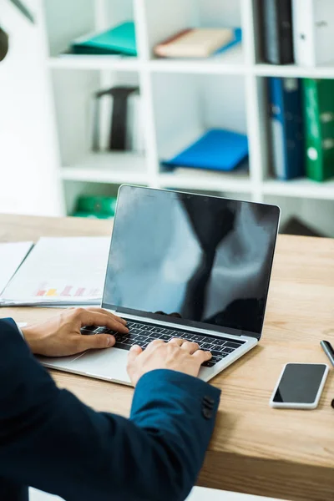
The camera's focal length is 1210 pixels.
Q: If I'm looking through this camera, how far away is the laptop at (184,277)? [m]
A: 2.075 metres
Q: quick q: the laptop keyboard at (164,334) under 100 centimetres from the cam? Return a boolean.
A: False
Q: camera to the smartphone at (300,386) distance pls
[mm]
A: 1910 millimetres
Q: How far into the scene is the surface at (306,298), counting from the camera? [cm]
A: 216.0 centimetres
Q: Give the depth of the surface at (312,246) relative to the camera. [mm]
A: 2331 millimetres
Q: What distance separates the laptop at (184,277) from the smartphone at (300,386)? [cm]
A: 29.7 centimetres
